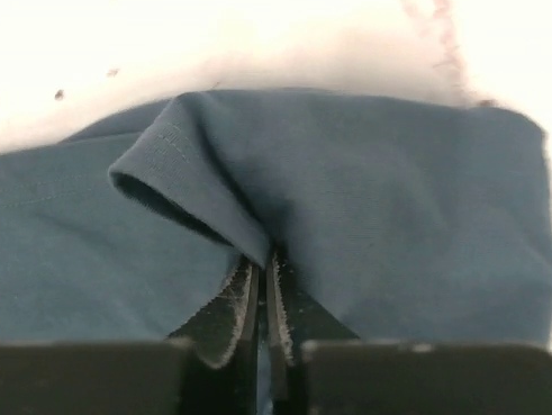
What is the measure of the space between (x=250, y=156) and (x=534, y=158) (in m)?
0.128

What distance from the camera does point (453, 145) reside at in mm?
186

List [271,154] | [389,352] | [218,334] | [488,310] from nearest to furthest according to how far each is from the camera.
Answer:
[389,352]
[218,334]
[271,154]
[488,310]

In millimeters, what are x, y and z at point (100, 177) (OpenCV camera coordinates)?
(-69, -12, 172)

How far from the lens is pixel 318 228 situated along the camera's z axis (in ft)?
0.546

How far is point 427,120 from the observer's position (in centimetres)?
18.2

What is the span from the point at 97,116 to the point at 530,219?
189 mm

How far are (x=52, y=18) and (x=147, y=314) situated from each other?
4.90 inches

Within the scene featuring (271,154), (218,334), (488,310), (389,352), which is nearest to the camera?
(389,352)

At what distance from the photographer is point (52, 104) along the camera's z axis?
0.173 m

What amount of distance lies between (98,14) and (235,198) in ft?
0.311

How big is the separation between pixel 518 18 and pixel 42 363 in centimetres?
23.1

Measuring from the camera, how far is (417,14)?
191mm

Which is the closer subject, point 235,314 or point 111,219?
point 235,314

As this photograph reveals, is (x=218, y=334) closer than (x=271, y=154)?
Yes

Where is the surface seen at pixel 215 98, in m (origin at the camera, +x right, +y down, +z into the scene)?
(-0.022, -0.040, 0.159)

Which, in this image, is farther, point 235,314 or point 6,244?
point 6,244

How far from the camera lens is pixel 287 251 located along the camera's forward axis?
16.3 centimetres

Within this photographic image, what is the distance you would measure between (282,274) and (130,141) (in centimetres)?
9.0

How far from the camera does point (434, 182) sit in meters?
0.183

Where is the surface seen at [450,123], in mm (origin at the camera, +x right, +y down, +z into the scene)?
(73, -36, 185)

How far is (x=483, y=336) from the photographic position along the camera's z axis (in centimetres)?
19.0

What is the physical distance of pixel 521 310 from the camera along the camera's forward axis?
19.1 centimetres
